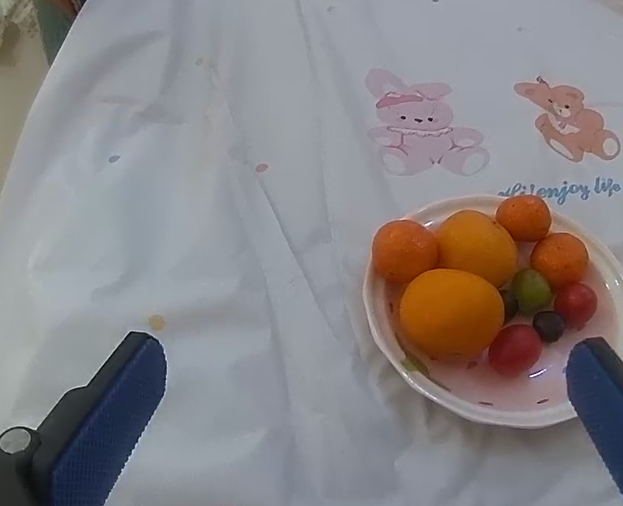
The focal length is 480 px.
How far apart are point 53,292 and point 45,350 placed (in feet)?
0.148

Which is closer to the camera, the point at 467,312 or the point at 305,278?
the point at 467,312

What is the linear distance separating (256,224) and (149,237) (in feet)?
0.262

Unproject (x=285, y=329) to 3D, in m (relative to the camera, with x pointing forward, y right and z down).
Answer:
(0.299, -0.017, 0.048)

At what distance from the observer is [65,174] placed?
0.368 m

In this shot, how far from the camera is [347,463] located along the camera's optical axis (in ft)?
0.810

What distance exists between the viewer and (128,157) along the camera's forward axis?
38.7 cm

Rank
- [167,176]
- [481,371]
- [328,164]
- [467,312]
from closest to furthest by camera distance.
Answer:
1. [467,312]
2. [481,371]
3. [167,176]
4. [328,164]

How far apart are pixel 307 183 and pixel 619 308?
0.263 metres

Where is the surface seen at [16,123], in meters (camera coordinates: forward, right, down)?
(0.744, -0.559, -0.221)

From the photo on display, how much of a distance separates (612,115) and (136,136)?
50.9cm

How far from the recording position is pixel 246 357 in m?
0.280

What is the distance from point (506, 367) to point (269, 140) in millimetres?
274

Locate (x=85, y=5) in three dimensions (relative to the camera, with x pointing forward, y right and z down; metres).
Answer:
(0.416, -0.249, -0.253)

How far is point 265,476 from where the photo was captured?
232 mm

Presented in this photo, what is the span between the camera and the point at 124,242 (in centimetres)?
32.6

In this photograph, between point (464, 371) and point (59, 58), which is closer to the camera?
point (464, 371)

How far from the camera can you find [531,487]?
0.762ft

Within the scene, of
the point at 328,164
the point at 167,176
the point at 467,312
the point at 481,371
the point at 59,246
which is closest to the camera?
the point at 467,312

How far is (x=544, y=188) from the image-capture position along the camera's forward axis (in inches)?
15.22

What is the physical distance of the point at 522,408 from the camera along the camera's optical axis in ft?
0.840

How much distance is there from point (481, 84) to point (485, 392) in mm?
354
